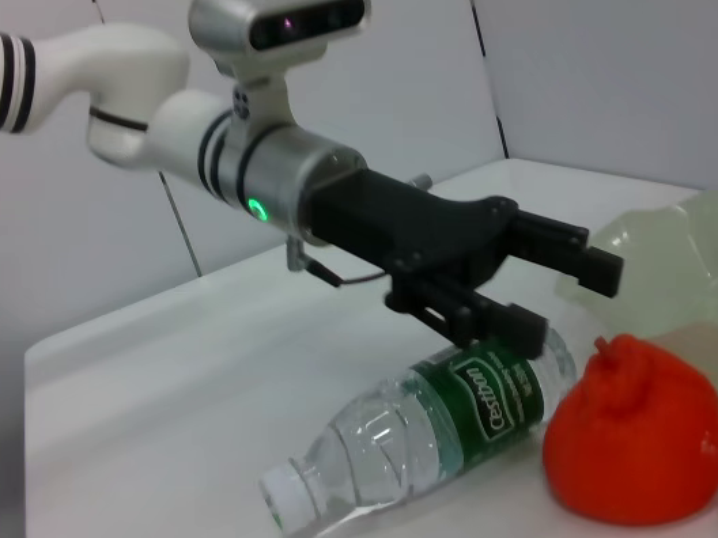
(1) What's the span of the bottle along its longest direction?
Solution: Approximately 18.0 cm.
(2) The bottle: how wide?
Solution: Approximately 5.8 cm.
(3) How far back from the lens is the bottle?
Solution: It's about 41.2 cm away.
